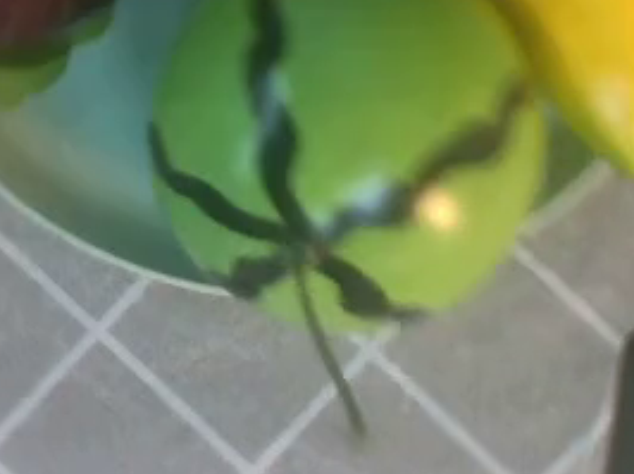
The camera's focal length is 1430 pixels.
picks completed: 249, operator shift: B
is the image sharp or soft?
It's soft and blurry, with little fine detail.
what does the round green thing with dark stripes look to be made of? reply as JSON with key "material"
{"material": "shiny plastic"}
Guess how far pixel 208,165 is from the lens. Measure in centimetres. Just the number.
24.2
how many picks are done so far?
249 picks
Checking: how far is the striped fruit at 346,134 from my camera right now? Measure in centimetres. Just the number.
23.2
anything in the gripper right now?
nothing that can be seen
